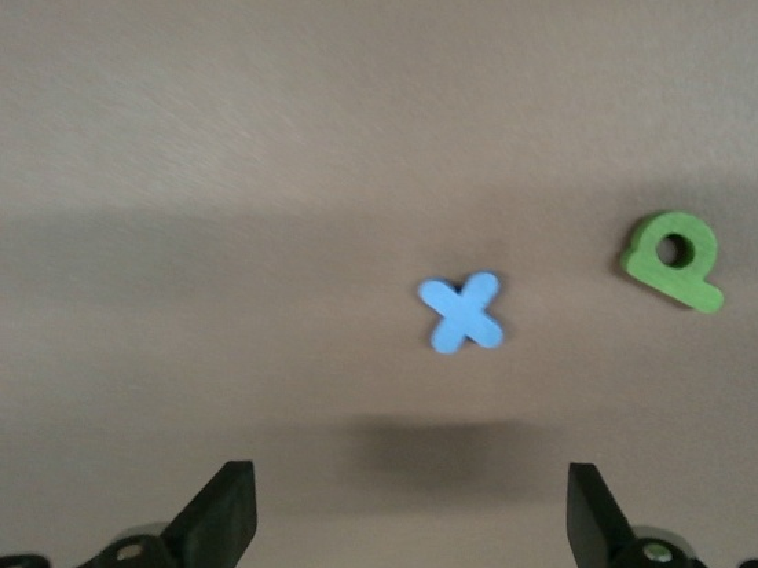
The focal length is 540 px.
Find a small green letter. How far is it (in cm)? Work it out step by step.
Position in the image: (680, 279)
Edge pixels: (666, 293), (702, 220)
Span in pixels = √((702 − 666)² + (293 − 220)²) = 81 px
Physical span ≈ 2.4 cm
Depth = focal length × physical span / span in pixels = 540 × 2.4 / 81 = 16.0 cm
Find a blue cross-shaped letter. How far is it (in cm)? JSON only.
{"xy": [462, 310], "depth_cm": 16.7}
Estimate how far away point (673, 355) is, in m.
0.173
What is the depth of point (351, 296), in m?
0.174
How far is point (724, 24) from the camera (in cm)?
15.3
